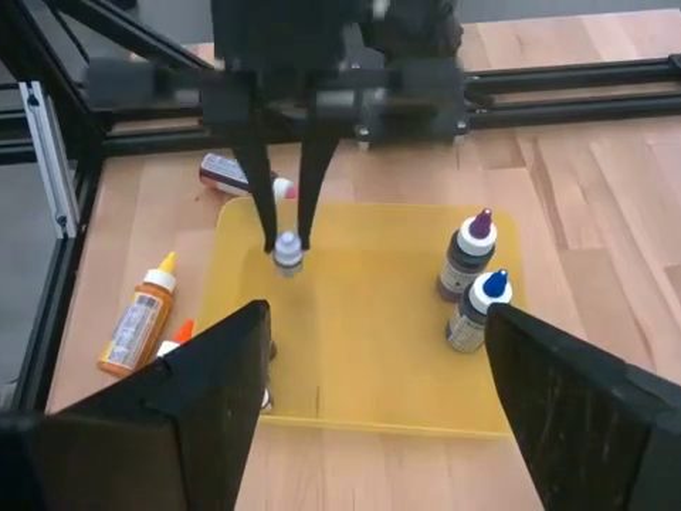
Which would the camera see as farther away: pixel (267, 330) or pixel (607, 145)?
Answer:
pixel (607, 145)
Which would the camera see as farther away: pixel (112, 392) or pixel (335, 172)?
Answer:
pixel (335, 172)
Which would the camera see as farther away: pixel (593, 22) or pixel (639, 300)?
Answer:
pixel (593, 22)
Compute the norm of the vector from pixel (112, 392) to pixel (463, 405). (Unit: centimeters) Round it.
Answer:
36cm
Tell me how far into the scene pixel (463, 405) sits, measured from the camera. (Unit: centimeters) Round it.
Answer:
38cm
